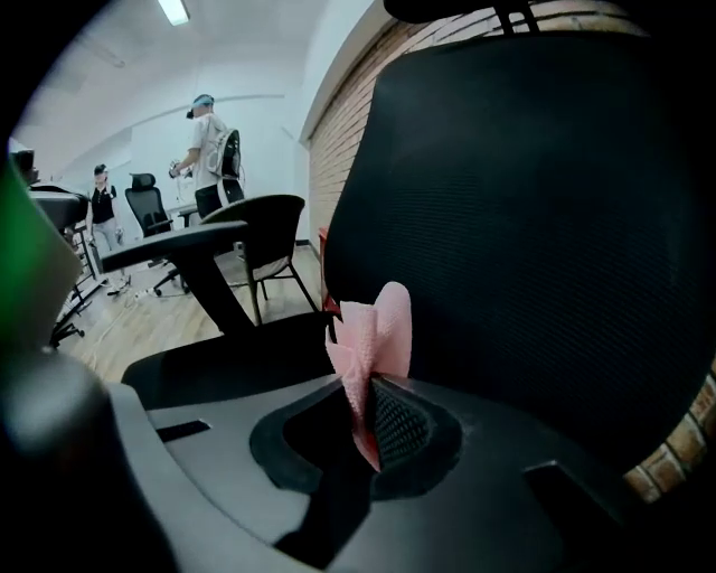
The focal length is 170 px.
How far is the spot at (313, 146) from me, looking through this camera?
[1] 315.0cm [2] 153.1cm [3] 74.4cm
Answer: [2] 153.1cm
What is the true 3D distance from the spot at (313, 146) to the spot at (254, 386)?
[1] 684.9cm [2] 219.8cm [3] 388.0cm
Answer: [2] 219.8cm
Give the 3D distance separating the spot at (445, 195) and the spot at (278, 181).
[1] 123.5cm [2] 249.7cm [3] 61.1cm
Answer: [2] 249.7cm
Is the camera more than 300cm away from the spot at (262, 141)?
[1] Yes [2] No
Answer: [2] No
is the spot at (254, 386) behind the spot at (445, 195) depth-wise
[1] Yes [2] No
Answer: [1] Yes
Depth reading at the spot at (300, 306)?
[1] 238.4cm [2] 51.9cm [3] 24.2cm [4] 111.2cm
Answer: [4] 111.2cm
